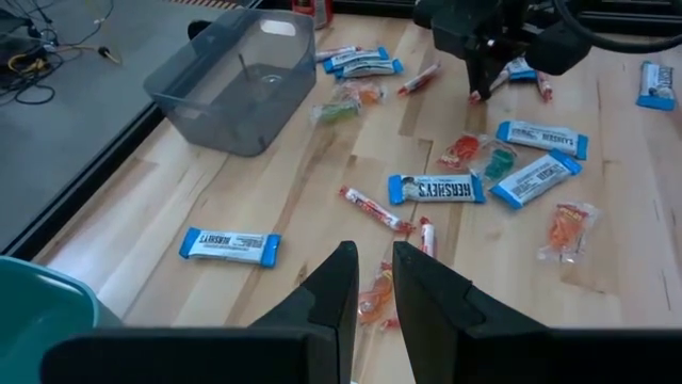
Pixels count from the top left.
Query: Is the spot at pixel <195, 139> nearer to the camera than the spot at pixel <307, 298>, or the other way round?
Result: spot at pixel <307, 298>
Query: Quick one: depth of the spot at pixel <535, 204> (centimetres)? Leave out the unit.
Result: 33.7
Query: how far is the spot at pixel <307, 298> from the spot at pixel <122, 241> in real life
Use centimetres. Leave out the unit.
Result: 36.3
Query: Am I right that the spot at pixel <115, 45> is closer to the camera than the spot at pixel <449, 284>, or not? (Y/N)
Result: N
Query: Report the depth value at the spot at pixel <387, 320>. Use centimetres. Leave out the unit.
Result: 28.2
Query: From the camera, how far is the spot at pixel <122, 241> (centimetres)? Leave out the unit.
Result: 35.4
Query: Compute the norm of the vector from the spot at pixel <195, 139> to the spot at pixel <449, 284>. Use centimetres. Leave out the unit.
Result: 41.0
